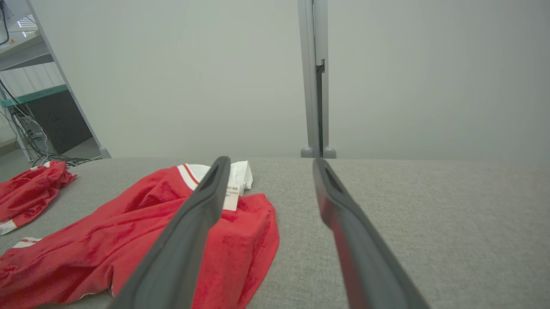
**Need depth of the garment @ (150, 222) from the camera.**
It's 20.3 cm away.

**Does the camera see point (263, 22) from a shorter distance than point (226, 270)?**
nope

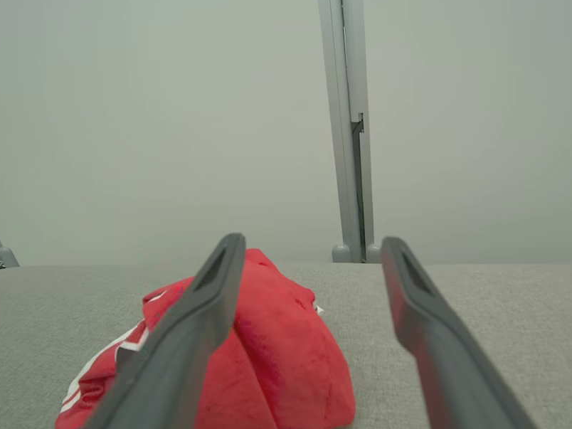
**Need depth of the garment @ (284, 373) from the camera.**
It's 17.5 cm away.

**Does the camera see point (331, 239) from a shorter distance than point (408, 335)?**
nope

